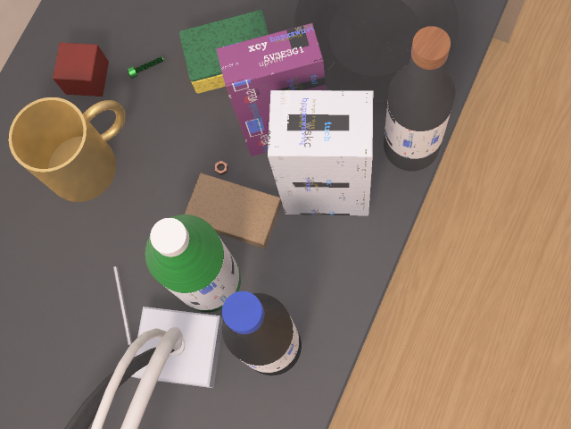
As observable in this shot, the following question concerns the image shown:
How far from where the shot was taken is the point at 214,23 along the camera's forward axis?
880 mm

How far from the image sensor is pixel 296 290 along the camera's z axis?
83.1cm

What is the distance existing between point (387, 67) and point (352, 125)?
0.765 feet

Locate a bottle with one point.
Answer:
(419, 103)

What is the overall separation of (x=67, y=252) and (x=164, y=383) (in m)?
0.18

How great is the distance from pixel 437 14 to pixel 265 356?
44.3 cm

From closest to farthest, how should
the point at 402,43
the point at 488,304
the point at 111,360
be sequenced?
the point at 111,360 < the point at 402,43 < the point at 488,304

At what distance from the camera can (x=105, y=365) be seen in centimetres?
82.6

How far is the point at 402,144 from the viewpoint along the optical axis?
788 mm

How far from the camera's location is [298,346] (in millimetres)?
774

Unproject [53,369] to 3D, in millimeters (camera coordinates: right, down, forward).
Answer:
(-240, 160, 830)

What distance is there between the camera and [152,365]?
0.68 metres

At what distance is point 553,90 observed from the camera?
168.6 centimetres

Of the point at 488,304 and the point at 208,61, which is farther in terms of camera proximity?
the point at 488,304

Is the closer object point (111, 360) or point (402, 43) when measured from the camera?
point (111, 360)

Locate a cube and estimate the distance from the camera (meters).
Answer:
[80, 69], 0.872 meters

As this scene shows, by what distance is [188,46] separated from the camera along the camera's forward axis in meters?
0.88

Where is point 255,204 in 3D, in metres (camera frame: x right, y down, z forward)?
(-0.031, -0.011, 0.838)

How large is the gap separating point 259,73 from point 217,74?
176mm
